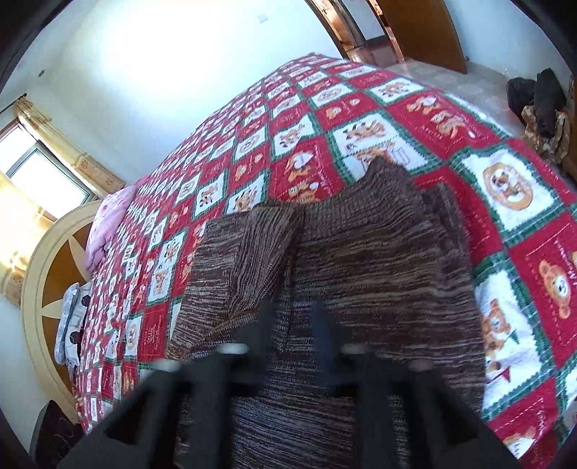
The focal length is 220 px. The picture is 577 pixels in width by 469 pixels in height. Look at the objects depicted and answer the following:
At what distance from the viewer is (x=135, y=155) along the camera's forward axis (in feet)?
5.996

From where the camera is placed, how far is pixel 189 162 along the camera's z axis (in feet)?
2.160

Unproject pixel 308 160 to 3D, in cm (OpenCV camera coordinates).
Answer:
(2.2, -11.3, 26.5)

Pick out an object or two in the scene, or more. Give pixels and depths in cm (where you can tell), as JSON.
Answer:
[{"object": "sweater", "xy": [360, 260], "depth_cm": 14.4}, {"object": "pink pillow", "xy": [108, 224], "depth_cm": 107.6}, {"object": "round headboard", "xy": [39, 274]}, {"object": "folded-over sleeve", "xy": [260, 260]}]

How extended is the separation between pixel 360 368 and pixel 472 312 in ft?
0.259

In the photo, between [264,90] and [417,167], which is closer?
[417,167]

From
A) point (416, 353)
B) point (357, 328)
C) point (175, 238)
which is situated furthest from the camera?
point (175, 238)

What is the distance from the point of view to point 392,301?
0.120 metres

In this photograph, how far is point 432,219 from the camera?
124mm

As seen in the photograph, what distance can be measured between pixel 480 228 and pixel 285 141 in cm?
30.5

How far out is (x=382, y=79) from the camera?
0.292 meters

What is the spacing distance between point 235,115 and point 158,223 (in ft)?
1.519

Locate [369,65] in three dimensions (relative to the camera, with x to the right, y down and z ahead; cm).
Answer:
(18.6, -43.5, 36.8)

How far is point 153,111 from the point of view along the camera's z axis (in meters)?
1.559

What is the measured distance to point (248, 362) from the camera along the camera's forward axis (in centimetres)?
7.2

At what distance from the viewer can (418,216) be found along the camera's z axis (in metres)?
0.129

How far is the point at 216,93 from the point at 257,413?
7.435 ft

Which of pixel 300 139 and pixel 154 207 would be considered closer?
pixel 300 139
